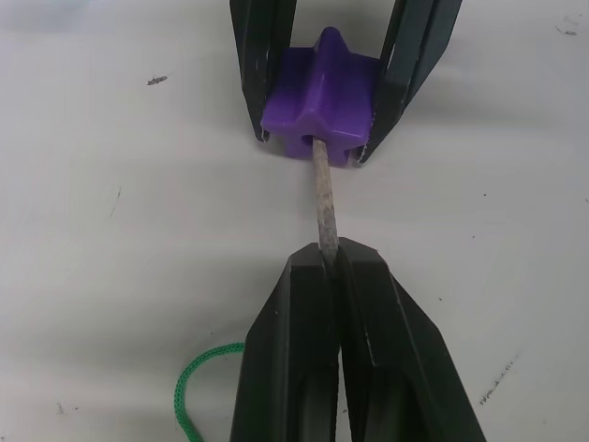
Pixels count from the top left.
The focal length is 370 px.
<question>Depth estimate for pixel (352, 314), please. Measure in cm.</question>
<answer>6.8 cm.</answer>
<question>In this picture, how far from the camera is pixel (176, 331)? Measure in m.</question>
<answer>0.112 m.</answer>
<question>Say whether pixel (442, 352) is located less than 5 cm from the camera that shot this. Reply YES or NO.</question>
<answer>NO.</answer>
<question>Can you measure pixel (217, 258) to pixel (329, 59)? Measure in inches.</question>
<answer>2.7 in.</answer>
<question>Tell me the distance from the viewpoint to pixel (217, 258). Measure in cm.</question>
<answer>11.7 cm.</answer>
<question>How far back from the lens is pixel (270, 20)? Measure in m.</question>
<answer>0.097 m.</answer>
